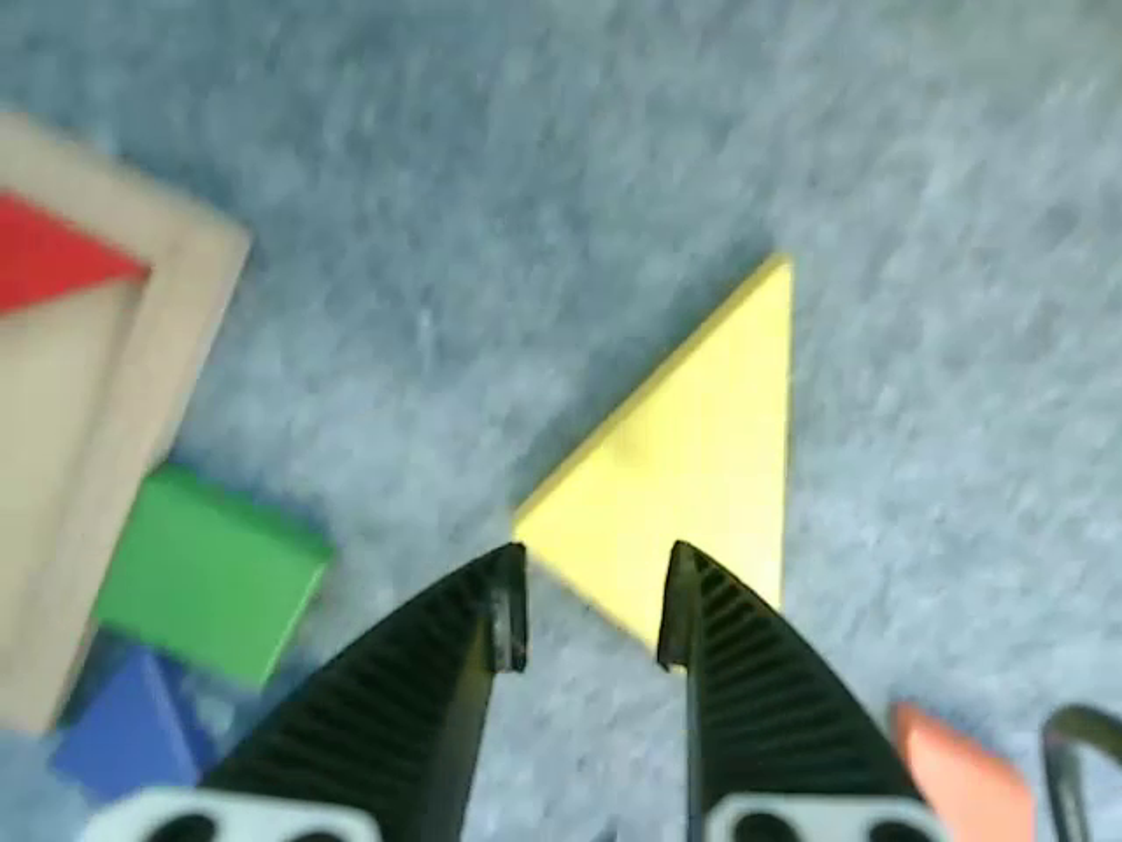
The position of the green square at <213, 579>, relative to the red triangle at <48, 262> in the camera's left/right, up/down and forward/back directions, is 0.6 in right, 2.2 in down and 0.9 in forward.
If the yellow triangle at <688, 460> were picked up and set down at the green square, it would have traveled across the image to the left.
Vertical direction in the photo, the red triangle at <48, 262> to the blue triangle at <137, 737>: down.
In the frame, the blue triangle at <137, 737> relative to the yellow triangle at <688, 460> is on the left.
